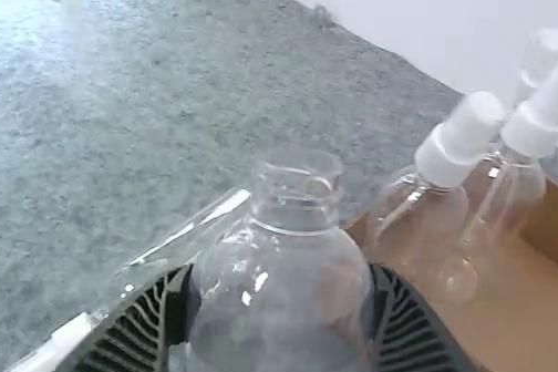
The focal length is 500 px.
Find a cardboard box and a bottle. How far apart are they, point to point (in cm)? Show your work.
Cardboard box: pixel (541, 337), depth ~ 28.4 cm
Bottle: pixel (281, 287), depth ~ 11.1 cm
Offset in the image plane ~ 16.2 cm
Depth offset = 28.4 - 11.1 = 17.3 cm
Straight-line distance = sqrt(offset in the image plane**2 + depth offset**2) = sqrt(16.2**2 + 17.3**2) = 23.7 cm
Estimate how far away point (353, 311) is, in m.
0.115
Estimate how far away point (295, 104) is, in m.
0.407
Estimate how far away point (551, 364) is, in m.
0.272
